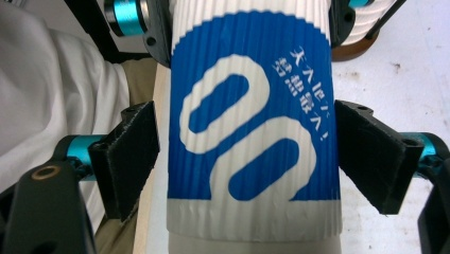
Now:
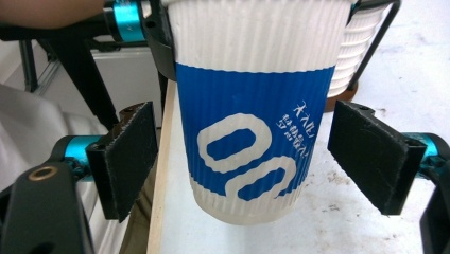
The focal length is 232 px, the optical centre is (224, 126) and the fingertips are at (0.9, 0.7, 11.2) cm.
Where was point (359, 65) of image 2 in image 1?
[386, 10]
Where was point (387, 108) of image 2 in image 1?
[403, 64]
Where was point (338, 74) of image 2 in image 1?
[359, 19]
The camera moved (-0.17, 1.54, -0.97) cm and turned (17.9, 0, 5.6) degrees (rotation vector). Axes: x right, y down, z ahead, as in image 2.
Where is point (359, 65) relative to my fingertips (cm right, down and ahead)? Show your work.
In image 1: (386, 10)
Lens distortion: small
Without the rotation = (386, 10) rotated by (-17.9, 0, -5.6) degrees = (362, 77)
Disparity in y = 77 - 65 = 12 px
Pixels from centre = 77 - 126 = -49 px
Depth = (focal length · move down - pixels from centre · move ahead) / disparity = (232 · 1.54 - (-49) · (-0.97)) / 12 = (357.28 - 47.53) / 12 = 309.75 / 12 = 25.8 cm
Right of the camera = (x - centre x) · depth / focal length = (359 - 224) · 25.8 / 232 = 15.0 cm
Down from the camera = (y - centre y) · depth / focal length = (65 - 126) · 25.8 / 232 = -6.8 cm
Offset = (right, down, depth) - fingertips = (15.0, -6.8, 25.8) - (0.9, 0.7, 11.2) = (14.1, -7.5, 14.6) cm
Between the fingers? no
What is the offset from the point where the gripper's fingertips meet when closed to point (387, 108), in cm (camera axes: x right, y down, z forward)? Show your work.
In image 1: (403, 64)
Lens distortion: small, but the point shifts too little to triangulate reliably
Depth by eye ≈ 27.8 cm
Right of the camera ≈ 19.8 cm
Down from the camera ≈ -2.2 cm
Offset = (right, down, depth) - fingertips = (19.8, -2.2, 27.8) - (0.9, 0.7, 11.2) = (18.9, -2.9, 16.6) cm
Between the fingers? no
